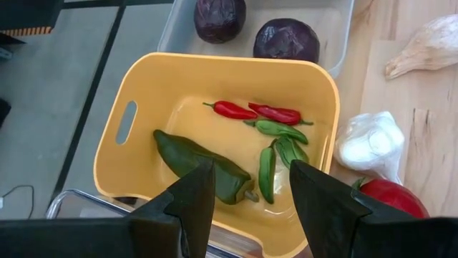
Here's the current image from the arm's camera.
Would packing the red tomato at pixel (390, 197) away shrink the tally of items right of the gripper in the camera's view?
yes
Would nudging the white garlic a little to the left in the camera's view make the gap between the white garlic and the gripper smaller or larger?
smaller
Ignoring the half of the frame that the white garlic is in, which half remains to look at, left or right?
left
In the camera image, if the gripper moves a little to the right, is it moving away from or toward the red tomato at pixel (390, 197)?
toward
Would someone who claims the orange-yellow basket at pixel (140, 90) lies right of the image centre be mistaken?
yes
